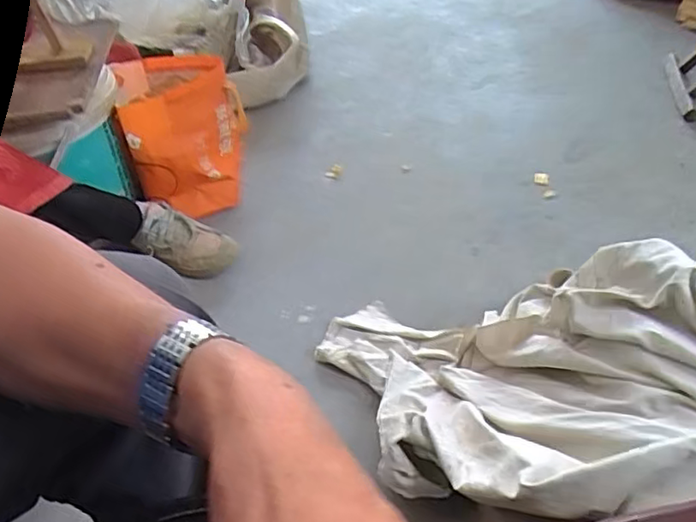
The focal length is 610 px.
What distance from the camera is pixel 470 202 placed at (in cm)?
121.0

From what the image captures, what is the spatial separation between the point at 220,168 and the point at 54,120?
0.32 m

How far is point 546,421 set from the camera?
71.5 cm

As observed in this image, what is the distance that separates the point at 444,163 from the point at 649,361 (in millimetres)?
672

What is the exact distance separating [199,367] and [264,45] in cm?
130.7

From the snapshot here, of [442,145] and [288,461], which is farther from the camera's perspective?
[442,145]

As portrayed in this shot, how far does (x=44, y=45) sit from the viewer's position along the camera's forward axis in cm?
97.9

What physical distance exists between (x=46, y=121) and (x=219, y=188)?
33.0cm

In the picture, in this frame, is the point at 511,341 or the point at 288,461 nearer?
the point at 288,461

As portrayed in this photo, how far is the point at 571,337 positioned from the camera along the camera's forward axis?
2.541ft

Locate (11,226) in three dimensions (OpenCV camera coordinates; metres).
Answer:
(-0.175, -0.018, 0.319)

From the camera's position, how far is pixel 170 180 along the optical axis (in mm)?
1114

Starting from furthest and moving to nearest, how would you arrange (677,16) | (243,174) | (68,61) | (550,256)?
1. (677,16)
2. (243,174)
3. (550,256)
4. (68,61)

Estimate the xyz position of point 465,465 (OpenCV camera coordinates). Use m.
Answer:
(0.134, 0.233, 0.697)

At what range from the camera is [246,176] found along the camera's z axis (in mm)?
1243

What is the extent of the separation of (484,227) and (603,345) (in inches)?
18.63

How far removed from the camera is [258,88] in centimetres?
142.8

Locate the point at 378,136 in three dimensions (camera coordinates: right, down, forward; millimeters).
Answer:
(66, -268, 1315)

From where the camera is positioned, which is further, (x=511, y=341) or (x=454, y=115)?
(x=454, y=115)

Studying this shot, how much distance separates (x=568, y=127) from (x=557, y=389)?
0.91 meters

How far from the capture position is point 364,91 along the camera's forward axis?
1.45 meters

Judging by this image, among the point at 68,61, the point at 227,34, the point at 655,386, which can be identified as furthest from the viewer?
the point at 227,34

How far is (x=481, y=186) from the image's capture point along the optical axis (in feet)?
4.06
